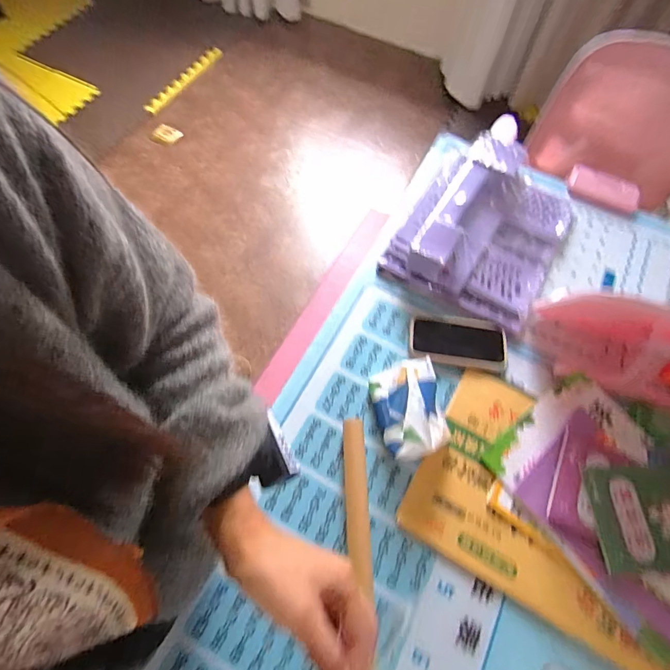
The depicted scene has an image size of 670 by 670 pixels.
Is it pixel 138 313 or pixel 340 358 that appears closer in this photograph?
pixel 138 313

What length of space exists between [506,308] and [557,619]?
15.44 inches

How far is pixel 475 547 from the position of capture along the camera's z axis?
1.553ft

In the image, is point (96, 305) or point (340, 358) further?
point (340, 358)

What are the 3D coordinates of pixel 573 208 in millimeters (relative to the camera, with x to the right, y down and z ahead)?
(403, -214, 662)

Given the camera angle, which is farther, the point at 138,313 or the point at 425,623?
the point at 425,623

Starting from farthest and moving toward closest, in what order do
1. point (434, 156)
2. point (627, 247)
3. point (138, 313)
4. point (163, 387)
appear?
1. point (434, 156)
2. point (627, 247)
3. point (163, 387)
4. point (138, 313)

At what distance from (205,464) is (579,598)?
1.490ft

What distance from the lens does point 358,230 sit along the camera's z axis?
1417 millimetres

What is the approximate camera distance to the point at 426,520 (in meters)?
0.489

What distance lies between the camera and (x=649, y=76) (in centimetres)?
71.6

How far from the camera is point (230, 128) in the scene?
1382 millimetres

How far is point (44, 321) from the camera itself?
177 mm

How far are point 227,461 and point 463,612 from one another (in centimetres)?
36.6

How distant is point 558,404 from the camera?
53.3 centimetres

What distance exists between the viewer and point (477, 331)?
589mm

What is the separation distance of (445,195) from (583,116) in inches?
18.63

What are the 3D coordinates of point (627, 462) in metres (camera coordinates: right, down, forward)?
(0.365, 0.160, 0.491)

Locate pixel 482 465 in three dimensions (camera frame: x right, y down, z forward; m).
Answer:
(0.193, 0.170, 0.513)

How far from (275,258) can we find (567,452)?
1.050 metres

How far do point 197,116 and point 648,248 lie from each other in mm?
1384

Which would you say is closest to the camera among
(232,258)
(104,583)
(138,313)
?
(104,583)

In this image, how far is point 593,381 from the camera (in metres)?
0.539
